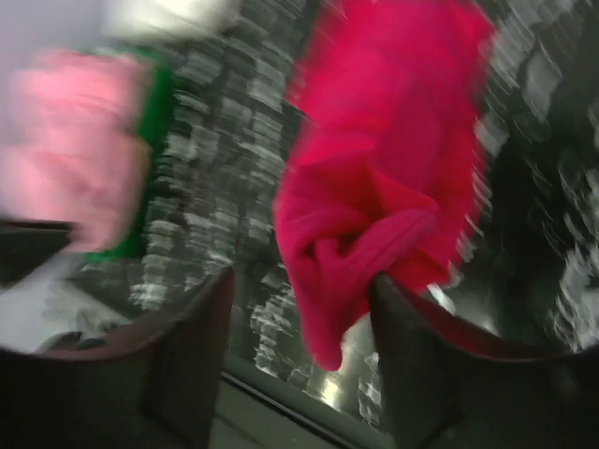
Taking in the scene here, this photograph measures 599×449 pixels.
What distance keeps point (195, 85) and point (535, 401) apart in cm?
72.3

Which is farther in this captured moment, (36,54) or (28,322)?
(28,322)

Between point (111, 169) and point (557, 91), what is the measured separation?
0.62 metres

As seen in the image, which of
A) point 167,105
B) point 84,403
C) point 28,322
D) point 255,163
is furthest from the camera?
point 28,322

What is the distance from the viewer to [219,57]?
2.136 feet

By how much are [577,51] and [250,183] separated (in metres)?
0.44

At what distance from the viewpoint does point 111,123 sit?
1.973ft

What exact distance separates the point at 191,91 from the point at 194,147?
4.32 inches

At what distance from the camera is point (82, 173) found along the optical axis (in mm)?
599

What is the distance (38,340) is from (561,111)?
1.01m

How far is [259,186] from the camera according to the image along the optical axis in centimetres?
58.2

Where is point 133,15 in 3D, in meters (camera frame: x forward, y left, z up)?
(0.760, 0.356, 0.447)

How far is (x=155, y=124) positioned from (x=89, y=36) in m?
0.28

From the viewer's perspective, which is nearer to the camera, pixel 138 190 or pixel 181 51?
pixel 138 190

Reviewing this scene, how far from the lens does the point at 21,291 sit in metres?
0.74

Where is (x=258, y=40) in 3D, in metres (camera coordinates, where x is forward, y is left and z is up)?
(0.607, 0.074, 0.314)

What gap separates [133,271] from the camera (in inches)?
28.15

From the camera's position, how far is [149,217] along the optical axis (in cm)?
65.8

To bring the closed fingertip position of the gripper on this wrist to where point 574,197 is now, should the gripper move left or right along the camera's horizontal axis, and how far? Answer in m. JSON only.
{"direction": "right", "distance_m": 0.269}

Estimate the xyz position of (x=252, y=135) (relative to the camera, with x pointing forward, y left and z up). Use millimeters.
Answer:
(595, 83, 152)

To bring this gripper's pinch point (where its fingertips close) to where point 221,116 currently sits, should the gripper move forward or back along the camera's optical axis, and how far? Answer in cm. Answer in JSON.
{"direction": "forward", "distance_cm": 48.4}

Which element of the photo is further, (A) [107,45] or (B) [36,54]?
(A) [107,45]

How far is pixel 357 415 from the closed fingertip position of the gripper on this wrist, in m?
0.39

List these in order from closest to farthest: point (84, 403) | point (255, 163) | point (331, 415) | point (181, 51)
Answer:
point (84, 403)
point (331, 415)
point (255, 163)
point (181, 51)

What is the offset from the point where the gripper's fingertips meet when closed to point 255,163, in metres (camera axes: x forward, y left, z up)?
(0.436, 0.074, 0.124)

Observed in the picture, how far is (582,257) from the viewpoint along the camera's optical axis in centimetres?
35.1

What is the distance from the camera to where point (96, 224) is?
0.60 meters
